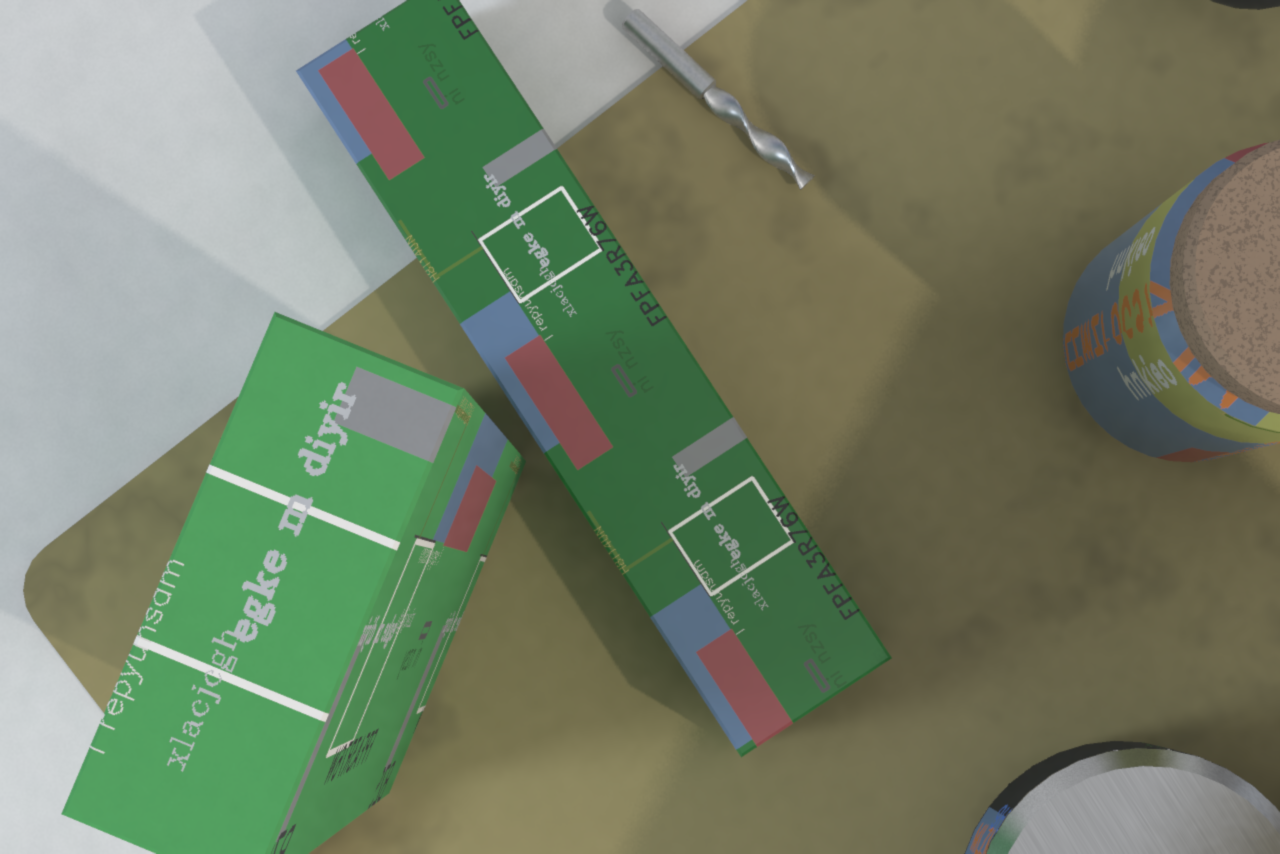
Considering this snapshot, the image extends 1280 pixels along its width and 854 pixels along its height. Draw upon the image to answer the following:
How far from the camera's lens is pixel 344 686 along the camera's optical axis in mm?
358

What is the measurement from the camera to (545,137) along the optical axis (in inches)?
20.14

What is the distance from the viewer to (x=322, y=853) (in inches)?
21.01

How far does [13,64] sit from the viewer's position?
1.815 ft

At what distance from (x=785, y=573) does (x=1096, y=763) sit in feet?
0.290

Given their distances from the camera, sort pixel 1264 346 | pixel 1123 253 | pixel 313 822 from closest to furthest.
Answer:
pixel 313 822
pixel 1264 346
pixel 1123 253

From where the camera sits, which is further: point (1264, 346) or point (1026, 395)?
point (1026, 395)

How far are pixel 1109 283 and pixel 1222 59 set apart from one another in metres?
0.100

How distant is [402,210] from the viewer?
51.0 centimetres

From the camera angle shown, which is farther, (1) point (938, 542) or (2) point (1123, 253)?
(1) point (938, 542)

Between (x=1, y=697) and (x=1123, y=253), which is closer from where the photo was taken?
(x=1123, y=253)

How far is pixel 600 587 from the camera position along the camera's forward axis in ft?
1.769

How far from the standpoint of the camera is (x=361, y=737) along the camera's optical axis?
0.417m

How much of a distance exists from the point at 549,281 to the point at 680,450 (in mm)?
53

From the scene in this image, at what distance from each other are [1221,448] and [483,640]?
0.191m

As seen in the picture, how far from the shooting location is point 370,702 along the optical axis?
407 millimetres

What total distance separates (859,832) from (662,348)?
137 millimetres

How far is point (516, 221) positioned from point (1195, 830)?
22.1 cm

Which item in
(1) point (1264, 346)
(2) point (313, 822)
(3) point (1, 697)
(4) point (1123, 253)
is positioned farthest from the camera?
(3) point (1, 697)

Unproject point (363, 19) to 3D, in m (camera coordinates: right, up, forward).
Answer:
(-0.074, 0.109, 0.554)

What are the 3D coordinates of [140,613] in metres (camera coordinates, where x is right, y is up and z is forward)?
(-0.130, -0.049, 0.539)

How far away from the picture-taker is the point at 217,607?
353 mm

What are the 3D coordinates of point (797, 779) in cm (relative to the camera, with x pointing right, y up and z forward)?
(4.1, -9.1, 53.5)
